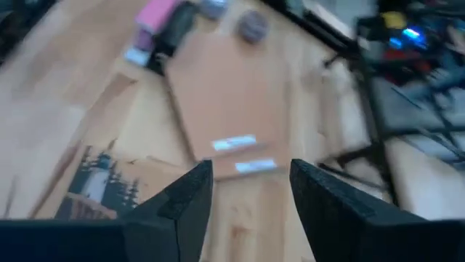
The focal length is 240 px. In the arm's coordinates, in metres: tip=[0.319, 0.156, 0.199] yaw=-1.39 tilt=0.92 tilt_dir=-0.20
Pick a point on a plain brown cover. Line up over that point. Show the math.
Plain brown cover: pixel (216, 79)
Spot straight below the gripper: (162, 220)
Offset right in the image ≈ 0.064 m
Offset up in the image ≈ 0.235 m
Image right, in the arm's axes = (cos(yaw), sin(yaw)) = (cos(-1.39), sin(-1.39)) = (0.180, -0.984)
Image up, in the arm's axes = (-sin(yaw), cos(yaw)) = (0.984, 0.180)
Move = offset right · image right + offset up · image up = 0.064 · (0.180, -0.984) + 0.235 · (0.984, 0.180) = (0.243, -0.021) m
Target = tip + move = (0.319, 0.156) + (0.243, -0.021) = (0.562, 0.135) m
Distance to move = √(0.243² + (-0.021)²) = 0.244 m
Lined up already (within 0.02 m)? 0.244 ≥ 0.02, so no
